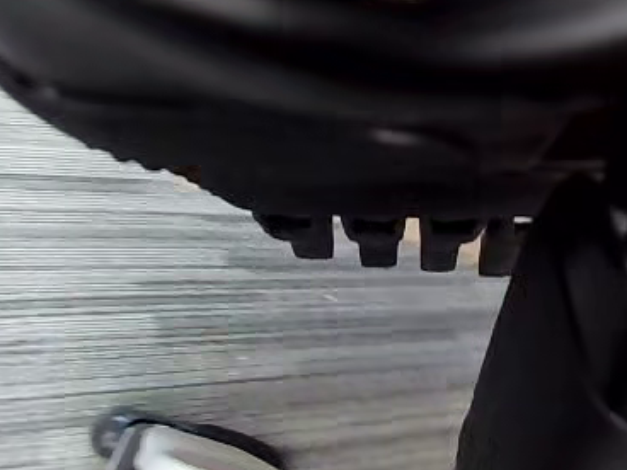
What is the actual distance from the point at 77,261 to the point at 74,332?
7.6cm

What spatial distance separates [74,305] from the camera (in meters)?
0.59

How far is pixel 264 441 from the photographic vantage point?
22.13 inches

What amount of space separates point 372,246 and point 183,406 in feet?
1.67

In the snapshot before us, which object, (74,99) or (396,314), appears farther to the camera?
(396,314)

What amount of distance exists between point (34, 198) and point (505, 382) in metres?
0.63

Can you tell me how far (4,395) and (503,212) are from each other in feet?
2.00

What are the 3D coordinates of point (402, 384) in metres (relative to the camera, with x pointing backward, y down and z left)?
(-0.601, 0.182, -0.107)

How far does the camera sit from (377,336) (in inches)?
24.23

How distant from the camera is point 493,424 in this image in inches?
2.52

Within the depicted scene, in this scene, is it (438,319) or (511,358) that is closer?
(511,358)

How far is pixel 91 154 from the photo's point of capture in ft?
2.07

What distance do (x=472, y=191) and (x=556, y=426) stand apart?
3.0 centimetres

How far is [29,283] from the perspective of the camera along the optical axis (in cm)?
58.6

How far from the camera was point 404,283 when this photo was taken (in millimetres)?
641

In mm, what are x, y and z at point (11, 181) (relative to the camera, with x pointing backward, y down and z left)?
(-606, -48, 301)

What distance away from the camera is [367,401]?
0.59m

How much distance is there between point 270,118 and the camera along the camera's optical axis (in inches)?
2.05

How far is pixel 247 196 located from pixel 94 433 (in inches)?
22.02

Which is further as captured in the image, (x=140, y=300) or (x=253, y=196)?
(x=140, y=300)

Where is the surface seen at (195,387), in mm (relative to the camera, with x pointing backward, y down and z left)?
(-574, 168, 130)
